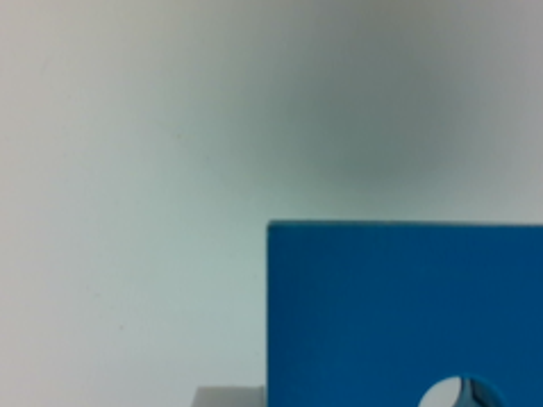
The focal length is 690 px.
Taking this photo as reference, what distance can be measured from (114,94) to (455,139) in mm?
112

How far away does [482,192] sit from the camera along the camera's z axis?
23.0cm

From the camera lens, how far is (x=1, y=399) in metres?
0.230

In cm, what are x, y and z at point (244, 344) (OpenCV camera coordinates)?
(-0.9, 4.7, 23.0)

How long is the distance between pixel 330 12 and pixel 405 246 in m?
0.131

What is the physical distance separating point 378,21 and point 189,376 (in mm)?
132

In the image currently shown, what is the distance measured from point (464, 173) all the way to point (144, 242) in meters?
0.108

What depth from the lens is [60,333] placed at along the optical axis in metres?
0.230

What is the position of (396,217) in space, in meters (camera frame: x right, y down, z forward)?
(0.041, 0.005, 0.230)

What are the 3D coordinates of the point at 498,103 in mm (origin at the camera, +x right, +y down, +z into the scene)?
(74, -32, 229)

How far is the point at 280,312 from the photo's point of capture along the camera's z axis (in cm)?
11.6

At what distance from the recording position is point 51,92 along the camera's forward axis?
0.228 meters

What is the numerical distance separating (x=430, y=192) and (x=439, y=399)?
0.222 ft

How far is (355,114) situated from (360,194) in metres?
0.026

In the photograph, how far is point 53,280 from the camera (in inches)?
9.03

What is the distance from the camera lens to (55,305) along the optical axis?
229mm

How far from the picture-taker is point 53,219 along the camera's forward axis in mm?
229

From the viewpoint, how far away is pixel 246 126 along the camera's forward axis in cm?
22.9
